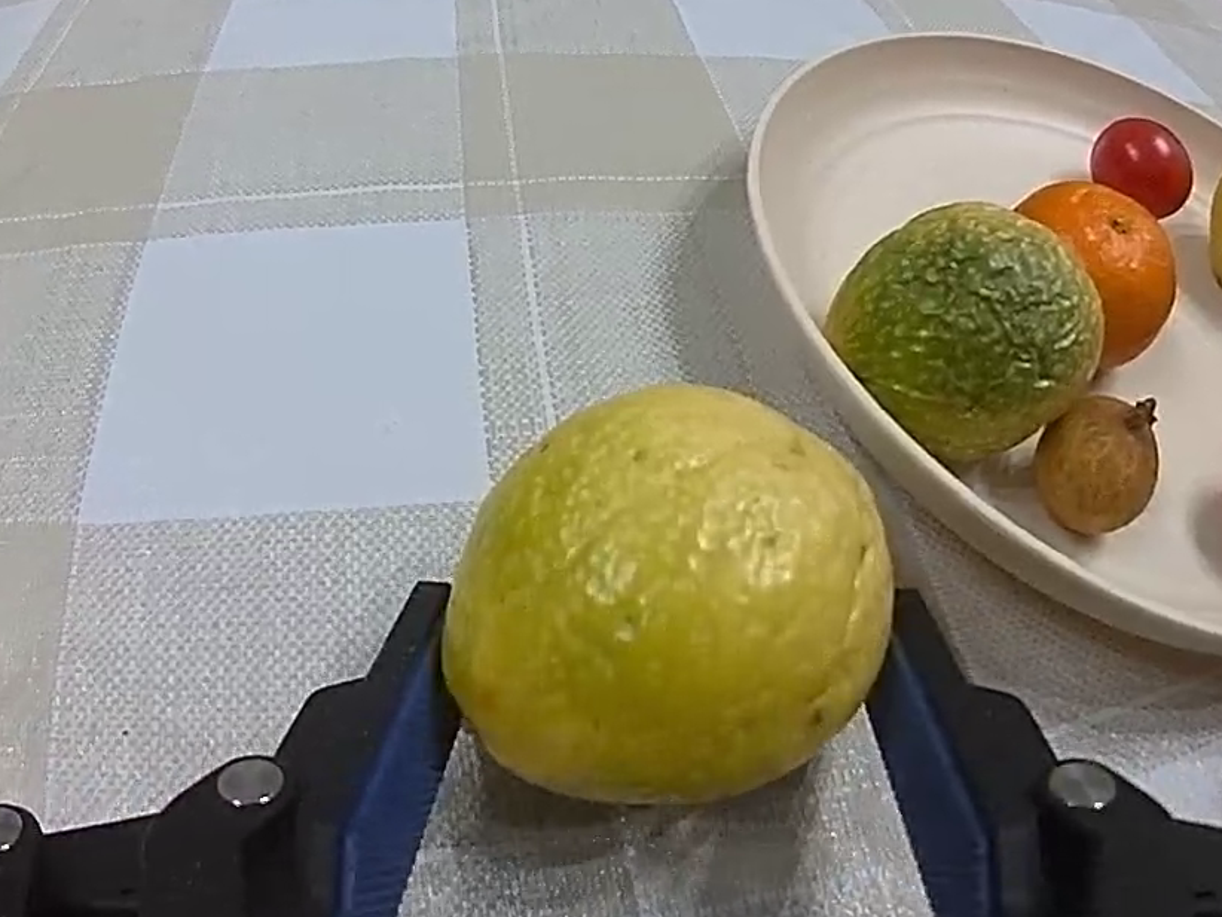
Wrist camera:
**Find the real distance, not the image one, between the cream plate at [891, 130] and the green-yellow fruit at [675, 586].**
0.215 m

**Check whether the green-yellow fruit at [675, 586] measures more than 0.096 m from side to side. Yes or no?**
no

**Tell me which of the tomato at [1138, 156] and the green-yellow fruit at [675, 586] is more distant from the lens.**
the tomato

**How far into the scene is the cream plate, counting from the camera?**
0.282 m

